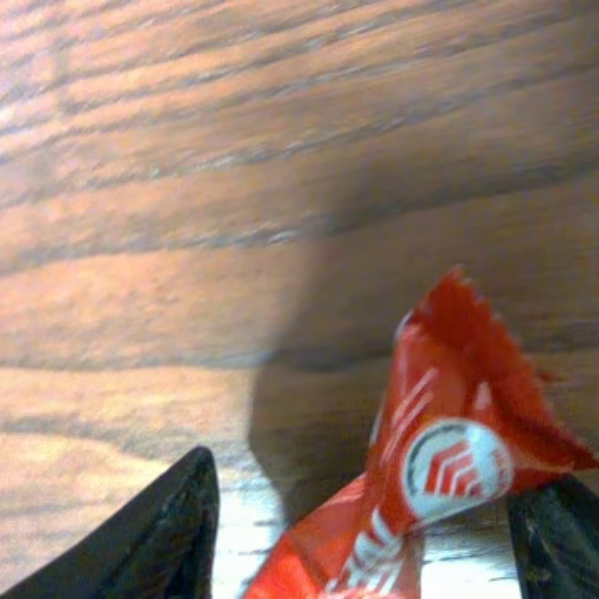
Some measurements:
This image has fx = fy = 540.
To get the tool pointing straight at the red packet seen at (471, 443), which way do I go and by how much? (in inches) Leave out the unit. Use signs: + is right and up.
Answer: [0.6, 0.9]
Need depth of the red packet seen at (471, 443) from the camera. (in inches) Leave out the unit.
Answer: 2.9
